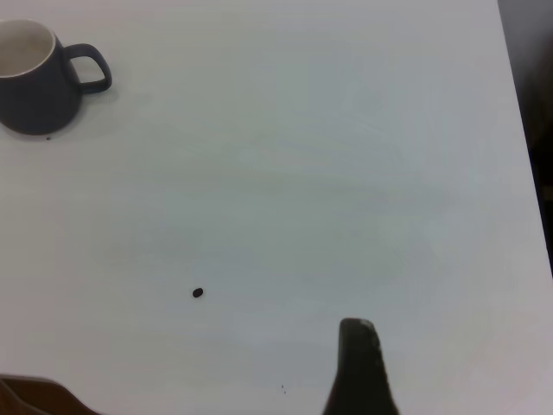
camera-to-spot at (448, 262) distance: 0.508 m
depth at the spot at (96, 201): 0.525 m
depth order the spot at (534, 78) vs the spot at (466, 74) - farther: the spot at (534, 78)
